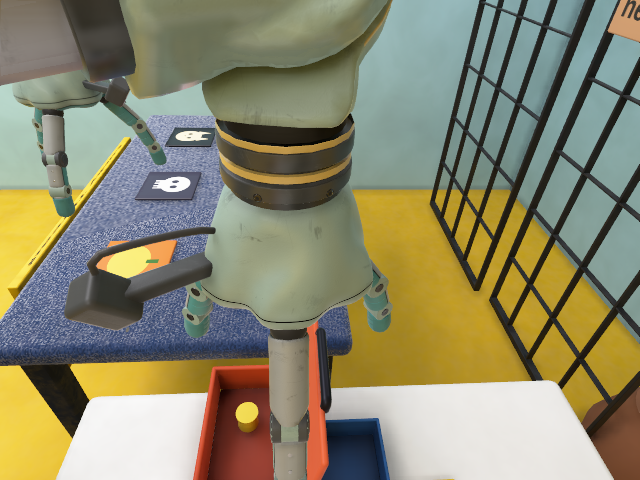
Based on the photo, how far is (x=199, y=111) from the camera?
7.464 ft

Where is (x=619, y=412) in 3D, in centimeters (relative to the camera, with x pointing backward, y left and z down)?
(-122.9, -92.6, 53.3)

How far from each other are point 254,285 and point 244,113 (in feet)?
0.243

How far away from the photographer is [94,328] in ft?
2.521

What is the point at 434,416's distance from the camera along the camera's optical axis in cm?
65.4

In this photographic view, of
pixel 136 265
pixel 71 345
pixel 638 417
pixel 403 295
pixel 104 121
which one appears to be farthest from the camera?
pixel 104 121

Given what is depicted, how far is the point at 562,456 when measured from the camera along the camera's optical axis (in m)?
0.611

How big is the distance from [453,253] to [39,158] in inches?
97.89

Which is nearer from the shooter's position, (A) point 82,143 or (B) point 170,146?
(B) point 170,146

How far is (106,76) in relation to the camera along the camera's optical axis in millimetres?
113

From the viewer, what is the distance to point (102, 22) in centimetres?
9.6

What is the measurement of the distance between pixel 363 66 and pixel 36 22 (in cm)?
229.4

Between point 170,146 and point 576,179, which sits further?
point 576,179

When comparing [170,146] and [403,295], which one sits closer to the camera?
[170,146]

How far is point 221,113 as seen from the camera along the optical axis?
5.71 inches

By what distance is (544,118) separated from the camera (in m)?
1.409

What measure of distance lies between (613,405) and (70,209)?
144.5 cm

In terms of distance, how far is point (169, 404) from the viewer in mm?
653

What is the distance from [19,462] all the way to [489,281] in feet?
6.600

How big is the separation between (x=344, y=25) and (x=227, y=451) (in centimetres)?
62.9

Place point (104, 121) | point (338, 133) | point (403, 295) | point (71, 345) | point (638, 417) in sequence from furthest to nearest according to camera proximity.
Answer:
point (104, 121), point (403, 295), point (638, 417), point (71, 345), point (338, 133)

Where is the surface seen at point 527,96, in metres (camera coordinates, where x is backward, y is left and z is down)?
(-2.341, -1.221, -0.845)

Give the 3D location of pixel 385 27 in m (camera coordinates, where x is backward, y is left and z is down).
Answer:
(-2.067, -0.340, -1.104)
